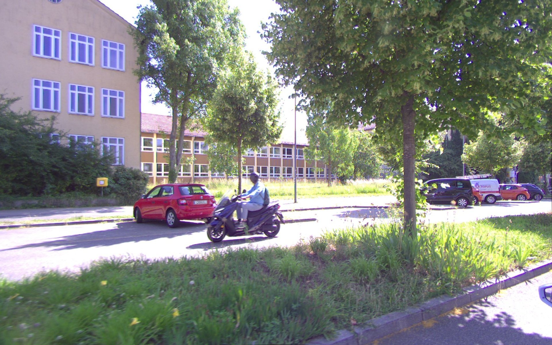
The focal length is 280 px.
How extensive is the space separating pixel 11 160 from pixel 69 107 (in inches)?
320

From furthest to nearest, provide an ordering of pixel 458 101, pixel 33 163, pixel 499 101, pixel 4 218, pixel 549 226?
pixel 33 163, pixel 4 218, pixel 549 226, pixel 458 101, pixel 499 101

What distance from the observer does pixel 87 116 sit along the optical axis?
20928 mm

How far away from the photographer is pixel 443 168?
1747 inches

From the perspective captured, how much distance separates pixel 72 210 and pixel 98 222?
3857 millimetres

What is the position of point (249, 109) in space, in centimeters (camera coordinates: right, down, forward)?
(-106, -231, 1050)

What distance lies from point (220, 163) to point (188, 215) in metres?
24.7

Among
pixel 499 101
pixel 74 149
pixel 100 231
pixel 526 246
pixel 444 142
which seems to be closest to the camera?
pixel 499 101

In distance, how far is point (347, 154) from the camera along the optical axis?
35.6 metres

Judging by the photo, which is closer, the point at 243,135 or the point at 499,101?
the point at 499,101

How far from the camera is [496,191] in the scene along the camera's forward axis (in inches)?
805

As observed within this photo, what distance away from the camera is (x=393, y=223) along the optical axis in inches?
233

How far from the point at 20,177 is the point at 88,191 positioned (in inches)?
117

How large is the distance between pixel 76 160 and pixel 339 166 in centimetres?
3672

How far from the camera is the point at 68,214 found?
12.3 m

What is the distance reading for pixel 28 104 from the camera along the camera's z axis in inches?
758

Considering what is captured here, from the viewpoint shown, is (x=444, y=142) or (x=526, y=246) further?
(x=444, y=142)

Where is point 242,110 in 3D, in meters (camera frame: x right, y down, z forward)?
(-1.33, -2.30, 10.56)

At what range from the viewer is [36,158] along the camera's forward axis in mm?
14277

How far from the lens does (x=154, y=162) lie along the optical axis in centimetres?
4207

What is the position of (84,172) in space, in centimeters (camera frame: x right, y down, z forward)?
(-1080, -14, 1580)

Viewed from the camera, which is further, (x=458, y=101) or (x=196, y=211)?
(x=196, y=211)

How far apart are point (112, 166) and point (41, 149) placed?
3.58 meters
